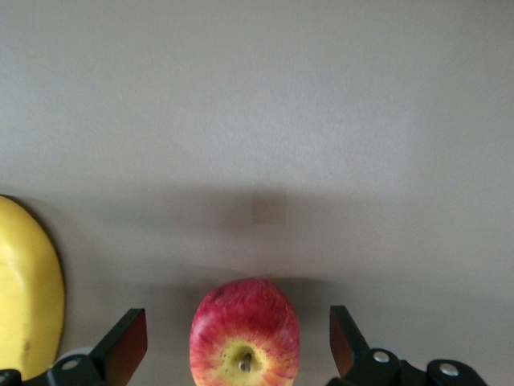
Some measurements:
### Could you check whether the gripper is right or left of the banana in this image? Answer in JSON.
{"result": "right"}

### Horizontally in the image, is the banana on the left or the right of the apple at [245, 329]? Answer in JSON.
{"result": "left"}

